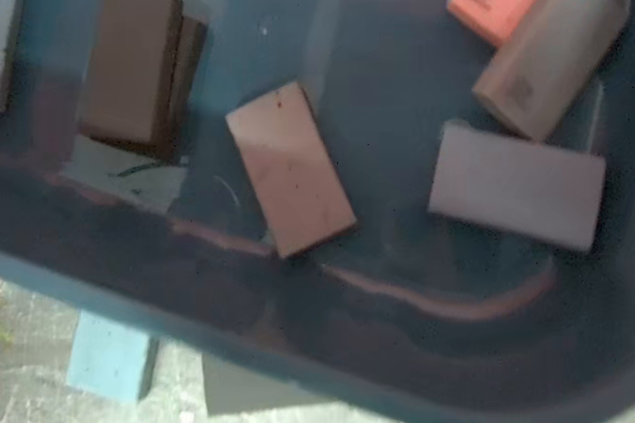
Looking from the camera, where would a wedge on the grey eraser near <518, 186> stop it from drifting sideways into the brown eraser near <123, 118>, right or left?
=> Left.
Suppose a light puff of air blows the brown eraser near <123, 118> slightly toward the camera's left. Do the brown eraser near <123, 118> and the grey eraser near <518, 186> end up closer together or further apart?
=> Further apart.
